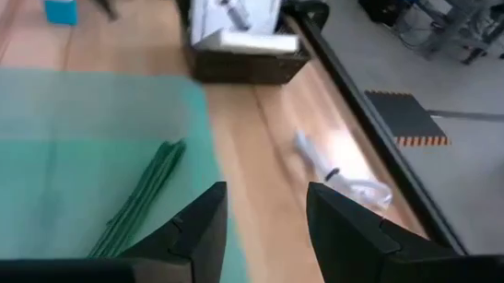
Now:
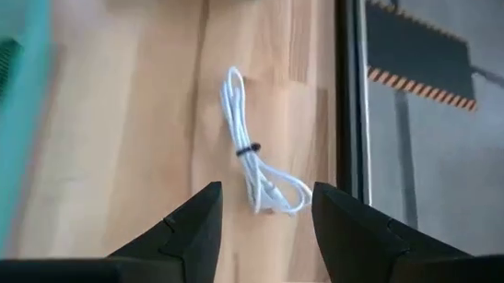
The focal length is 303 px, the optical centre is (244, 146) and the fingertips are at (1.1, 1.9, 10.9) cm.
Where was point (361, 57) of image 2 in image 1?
[370, 105]
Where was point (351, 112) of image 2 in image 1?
[383, 136]
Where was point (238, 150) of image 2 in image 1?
[327, 176]
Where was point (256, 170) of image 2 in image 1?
[347, 184]
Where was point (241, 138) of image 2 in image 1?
[326, 167]
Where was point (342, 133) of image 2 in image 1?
[383, 152]
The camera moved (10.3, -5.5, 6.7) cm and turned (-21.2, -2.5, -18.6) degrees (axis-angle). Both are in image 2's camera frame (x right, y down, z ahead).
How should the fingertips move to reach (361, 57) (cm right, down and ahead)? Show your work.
In image 1: (370, 105)
Lens distortion: small
With the camera's turn undone = (370, 105) rotated by (21.2, 2.5, 18.6) degrees = (426, 32)
Shift in x = 426 - 361 = 65 px
Pixels from centre = 426 - 244 = 182 px
Depth = (focal length * move right - pixels from centre * move ahead) / shift = (303 * 10.3 - 182 * 6.7) / 65 = (3120.9 - 1219.4) / 65 = 1901.5 / 65 = 29.3 cm
Right of the camera = (x - centre x) * depth / focal length = (361 - 244) * 29.3 / 303 = 11.3 cm
Down from the camera = (y - centre y) * depth / focal length = (57 - 146) * 29.3 / 303 = -8.6 cm
From the fingertips = (right, down, depth) - fingertips = (11.3, -8.6, 29.3) - (1.1, 1.9, 10.9) = (10.2, -10.5, 18.4) cm
Between the fingers? no
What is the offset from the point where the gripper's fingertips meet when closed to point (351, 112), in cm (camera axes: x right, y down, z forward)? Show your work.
In image 1: (383, 136)
Lens distortion: small
With the camera's turn undone = (383, 136) rotated by (21.2, 2.5, 18.6) degrees = (422, 71)
Shift in x = 422 - 351 = 71 px
Pixels from centre = 422 - 244 = 178 px
Depth = (focal length * move right - pixels from centre * move ahead) / shift = (303 * 10.3 - 178 * 6.7) / 71 = (3120.9 - 1192.6) / 71 = 1928.3 / 71 = 27.2 cm
Right of the camera = (x - centre x) * depth / focal length = (351 - 244) * 27.2 / 303 = 9.6 cm
Down from the camera = (y - centre y) * depth / focal length = (112 - 146) * 27.2 / 303 = -3.1 cm
From the fingertips = (right, down, depth) - fingertips = (9.6, -3.1, 27.2) - (1.1, 1.9, 10.9) = (8.5, -5.0, 16.3) cm
Between the fingers? no
